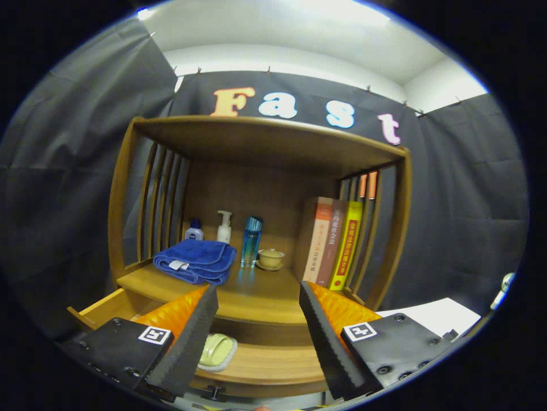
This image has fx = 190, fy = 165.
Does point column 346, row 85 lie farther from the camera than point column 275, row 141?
yes

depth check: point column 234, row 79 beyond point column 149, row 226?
yes

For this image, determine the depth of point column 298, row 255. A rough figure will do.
59 cm

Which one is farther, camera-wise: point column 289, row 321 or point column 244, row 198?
point column 244, row 198

